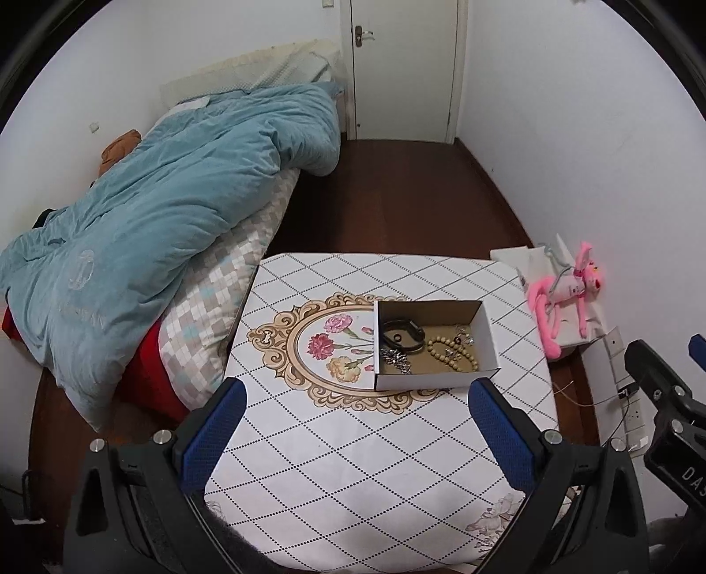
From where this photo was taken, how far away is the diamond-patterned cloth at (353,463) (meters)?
0.332 m
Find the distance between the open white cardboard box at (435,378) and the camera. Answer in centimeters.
35.1 cm
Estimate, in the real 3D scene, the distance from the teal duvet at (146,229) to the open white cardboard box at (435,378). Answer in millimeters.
553 mm
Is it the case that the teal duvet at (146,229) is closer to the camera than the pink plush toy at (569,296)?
yes
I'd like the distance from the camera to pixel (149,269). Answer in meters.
0.371 m
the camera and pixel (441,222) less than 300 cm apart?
yes
